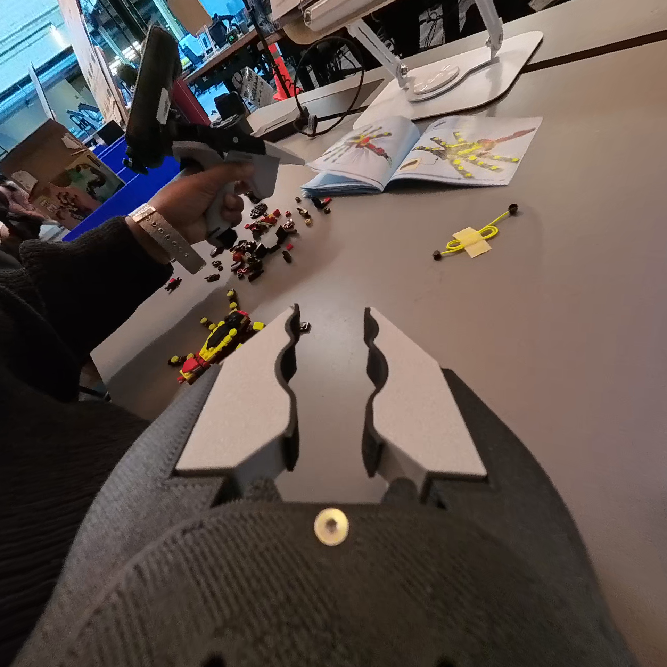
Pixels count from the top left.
1. how much deeper in the frame is the surface at x=302, y=31 than the surface at x=254, y=479
a) 5.7 inches
b) 25.0 inches
c) 12.0 inches
c
2. Looking at this photo, would you say the surface at x=147, y=380 is nearer to the camera than the surface at x=635, y=524?
a) Yes
b) No
b
3. how far away is the surface at x=436, y=418 from the surface at x=254, y=479
a) 1.3 inches
b) 1.9 inches
b
